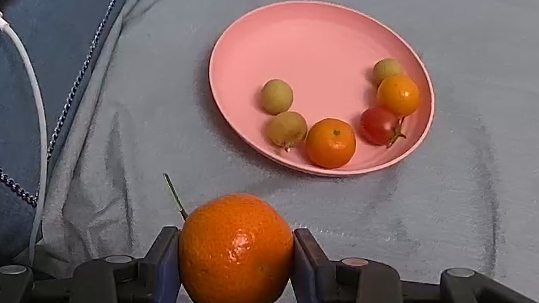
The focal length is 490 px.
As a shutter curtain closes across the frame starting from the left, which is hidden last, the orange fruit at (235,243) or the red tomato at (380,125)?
The red tomato.
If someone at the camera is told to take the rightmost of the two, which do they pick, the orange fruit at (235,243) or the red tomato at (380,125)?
The red tomato.
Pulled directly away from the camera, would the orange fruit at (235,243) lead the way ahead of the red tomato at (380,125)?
No.
